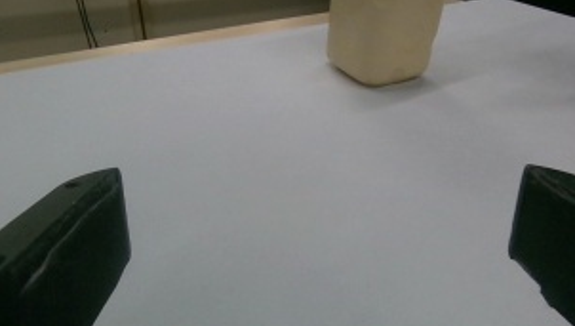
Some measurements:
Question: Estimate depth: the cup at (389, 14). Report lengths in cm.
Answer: Estimated at 33.8 centimeters.

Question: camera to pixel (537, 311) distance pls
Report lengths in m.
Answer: 0.197 meters from the camera.

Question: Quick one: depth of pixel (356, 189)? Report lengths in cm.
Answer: Estimated at 26.5 centimeters.

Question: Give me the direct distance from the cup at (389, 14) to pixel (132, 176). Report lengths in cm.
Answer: Close to 23.7 centimeters.

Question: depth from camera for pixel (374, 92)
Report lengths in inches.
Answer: It's 14.9 inches away.

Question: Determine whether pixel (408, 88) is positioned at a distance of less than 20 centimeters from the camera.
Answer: no

